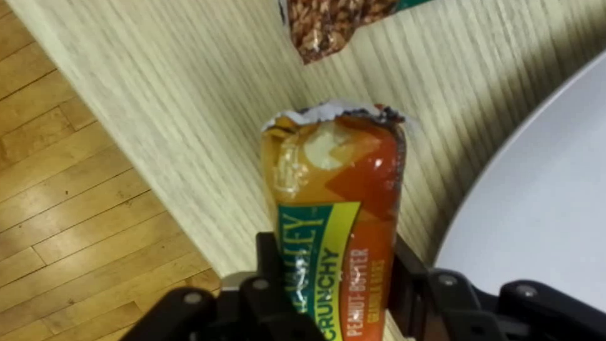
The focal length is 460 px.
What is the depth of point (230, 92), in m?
0.178
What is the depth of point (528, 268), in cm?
20.6
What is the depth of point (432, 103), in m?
0.179
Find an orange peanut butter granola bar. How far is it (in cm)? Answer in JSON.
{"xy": [340, 161], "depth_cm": 12.1}
